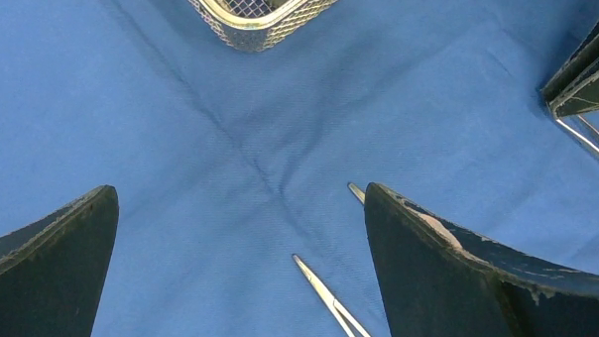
The forward offset of the blue cloth at (32, 80) from the gripper's fingertips along the gripper's pointing direction is fourteen centimetres.
The blue cloth at (32, 80) lies to the gripper's left.
